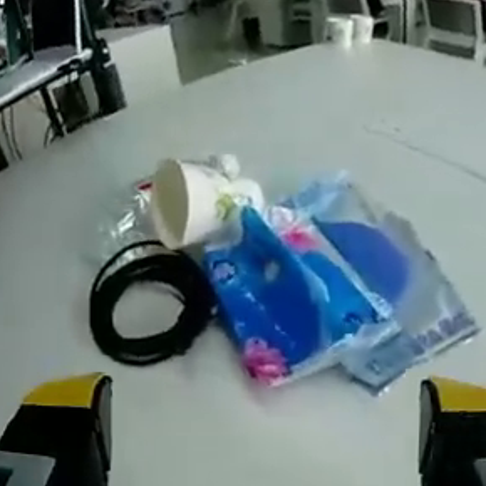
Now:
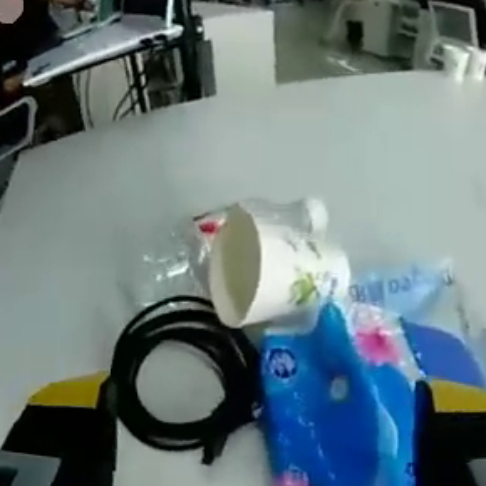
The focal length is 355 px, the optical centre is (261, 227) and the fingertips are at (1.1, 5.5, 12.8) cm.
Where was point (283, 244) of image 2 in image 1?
[202, 175]
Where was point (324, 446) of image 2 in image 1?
[273, 316]
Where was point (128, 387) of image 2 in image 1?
[105, 326]
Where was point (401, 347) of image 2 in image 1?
[318, 237]
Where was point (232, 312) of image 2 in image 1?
[172, 238]
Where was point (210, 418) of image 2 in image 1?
[175, 326]
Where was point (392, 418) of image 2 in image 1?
[320, 278]
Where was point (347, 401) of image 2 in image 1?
[280, 276]
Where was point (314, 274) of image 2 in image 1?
[231, 194]
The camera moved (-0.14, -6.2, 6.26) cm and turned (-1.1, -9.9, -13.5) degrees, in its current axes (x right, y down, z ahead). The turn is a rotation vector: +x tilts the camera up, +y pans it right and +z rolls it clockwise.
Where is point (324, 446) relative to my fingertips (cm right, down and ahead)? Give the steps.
Same point in image 1: (273, 316)
Lens distortion: too large to triangulate
Depth by eye ≈ 16.8 cm
Right of the camera ≈ 3.5 cm
Down from the camera ≈ 12.2 cm
From the fingertips = (right, down, depth) - fingertips = (3.5, 12.2, 16.8) - (1.1, 5.5, 12.8) = (2.4, 6.7, 4.0) cm
Between the fingers? no
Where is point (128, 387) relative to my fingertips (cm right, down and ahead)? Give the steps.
Same point in image 1: (105, 326)
Lens distortion: too large to triangulate
Depth by eye ≈ 21.4 cm
Right of the camera ≈ -9.2 cm
Down from the camera ≈ 11.1 cm
From the fingertips = (right, down, depth) - fingertips = (-9.2, 11.1, 21.4) - (1.1, 5.5, 12.8) = (-10.3, 5.6, 8.6) cm
Between the fingers? no
